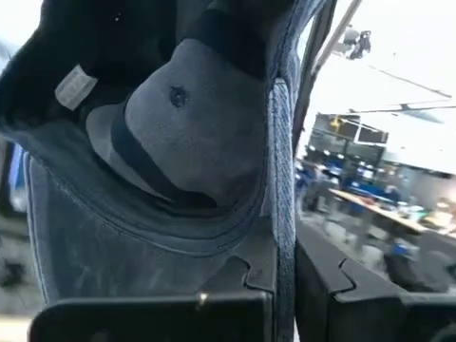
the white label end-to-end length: 2.4 cm
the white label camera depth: 18.9 cm
